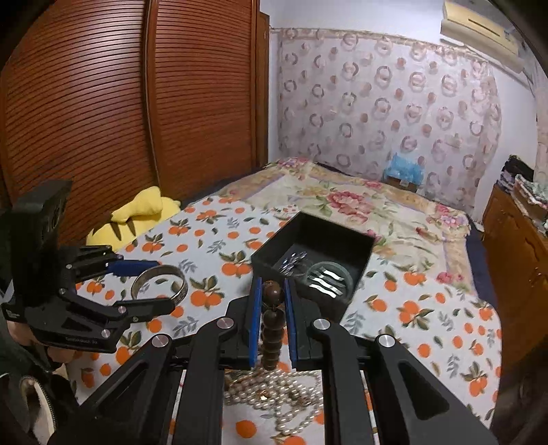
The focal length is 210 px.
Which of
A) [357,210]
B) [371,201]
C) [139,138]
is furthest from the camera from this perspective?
[371,201]

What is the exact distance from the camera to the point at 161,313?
0.153 meters

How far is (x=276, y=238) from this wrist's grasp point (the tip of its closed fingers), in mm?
164

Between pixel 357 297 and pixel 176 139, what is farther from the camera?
pixel 176 139

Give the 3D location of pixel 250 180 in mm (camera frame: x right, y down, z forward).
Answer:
(-128, -283, 1153)

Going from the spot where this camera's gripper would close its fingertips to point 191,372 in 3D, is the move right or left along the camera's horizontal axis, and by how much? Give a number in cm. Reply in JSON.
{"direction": "left", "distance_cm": 2.6}

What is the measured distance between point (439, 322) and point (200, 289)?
350 millimetres

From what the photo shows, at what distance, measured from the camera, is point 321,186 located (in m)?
1.255

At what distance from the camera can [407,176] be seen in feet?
5.218

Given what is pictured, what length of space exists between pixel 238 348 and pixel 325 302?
163mm

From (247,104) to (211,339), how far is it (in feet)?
4.491

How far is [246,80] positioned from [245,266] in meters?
1.225

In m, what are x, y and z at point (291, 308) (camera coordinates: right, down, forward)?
(0.008, 0.035, 0.090)

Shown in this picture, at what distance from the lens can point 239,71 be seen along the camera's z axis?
3.179 ft

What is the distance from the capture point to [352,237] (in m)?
0.294

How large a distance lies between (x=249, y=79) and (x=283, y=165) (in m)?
0.637

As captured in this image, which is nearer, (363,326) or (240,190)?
(363,326)

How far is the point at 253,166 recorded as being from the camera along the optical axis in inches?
56.33

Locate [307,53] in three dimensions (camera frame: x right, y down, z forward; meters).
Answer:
(0.342, -1.785, 1.548)

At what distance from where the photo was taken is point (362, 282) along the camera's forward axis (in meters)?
0.283

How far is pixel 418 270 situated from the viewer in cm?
65.2

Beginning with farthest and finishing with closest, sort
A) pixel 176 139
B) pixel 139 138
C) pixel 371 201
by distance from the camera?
pixel 371 201, pixel 176 139, pixel 139 138

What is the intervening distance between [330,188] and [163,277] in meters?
1.113

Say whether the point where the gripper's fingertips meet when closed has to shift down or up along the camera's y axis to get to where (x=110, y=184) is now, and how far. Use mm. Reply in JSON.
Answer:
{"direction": "up", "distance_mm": 230}

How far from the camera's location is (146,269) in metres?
0.193

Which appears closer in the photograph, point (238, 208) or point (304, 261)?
point (304, 261)

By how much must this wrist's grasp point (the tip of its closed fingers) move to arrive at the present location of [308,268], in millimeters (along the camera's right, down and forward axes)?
(49, 16, 163)
